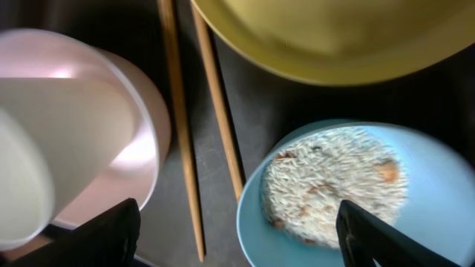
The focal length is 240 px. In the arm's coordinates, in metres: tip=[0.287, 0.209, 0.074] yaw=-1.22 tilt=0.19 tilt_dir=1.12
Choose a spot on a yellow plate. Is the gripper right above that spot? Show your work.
Yellow plate: pixel (315, 61)
Going straight down, the gripper lands at: (251, 147)
Error right in the image: about 0.039 m
Error up in the image: about 0.059 m
Image right, in the arm's axes = (cos(yaw), sin(yaw)) = (cos(-1.22), sin(-1.22)) = (0.344, -0.939)
Image up, in the arm's axes = (-sin(yaw), cos(yaw)) = (0.939, 0.344)
Move = error right * image right + error up * image up = 0.039 * (0.344, -0.939) + 0.059 * (0.939, 0.344) = (0.069, -0.016) m
New position = tip + move = (0.287, 0.209) + (0.069, -0.016) = (0.356, 0.193) m
Distance to move = sqrt(0.069^2 + (-0.016)^2) = 0.071 m
Lined up (within 0.02 m)? 0.071 >= 0.02, so no
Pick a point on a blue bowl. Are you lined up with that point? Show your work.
Blue bowl: pixel (436, 221)
Going straight down, the gripper lands at: (251, 147)
Error right in the image: about 0.117 m
Error up in the image: about -0.035 m
Image right, in the arm's axes = (cos(yaw), sin(yaw)) = (cos(-1.22), sin(-1.22)) = (0.344, -0.939)
Image up, in the arm's axes = (-sin(yaw), cos(yaw)) = (0.939, 0.344)
Move = error right * image right + error up * image up = 0.117 * (0.344, -0.939) + (-0.035) * (0.939, 0.344) = (0.007, -0.122) m
New position = tip + move = (0.287, 0.209) + (0.007, -0.122) = (0.294, 0.087) m
Distance to move = sqrt(0.007^2 + (-0.122)^2) = 0.122 m
Lined up (within 0.02 m)? 0.122 >= 0.02, so no
